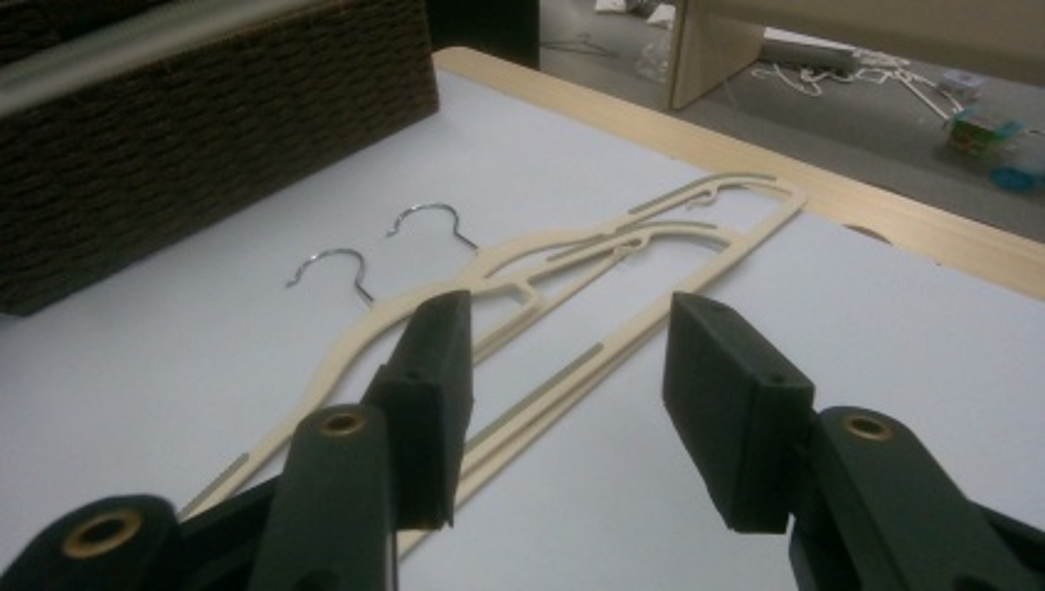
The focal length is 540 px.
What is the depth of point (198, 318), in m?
0.343
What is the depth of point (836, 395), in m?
0.277
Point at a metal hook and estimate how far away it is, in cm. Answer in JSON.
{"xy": [425, 205], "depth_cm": 41.4}
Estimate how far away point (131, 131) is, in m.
0.347
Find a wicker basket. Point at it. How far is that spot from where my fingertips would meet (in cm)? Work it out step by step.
Where the fingertips would meet: pixel (564, 326), depth ≈ 11.2 cm
Wicker basket: pixel (154, 151), depth ≈ 36.1 cm
Forward = object depth − fingertip depth = 36.1 − 11.2 = 24.9 cm
Right of the fingertips ≈ -25.8 cm
Down from the fingertips ≈ -10.4 cm
Distance = √(forward² + right² + down²) = √(24.9² + (-25.8)² + (-10.4)²) = 37.3 cm
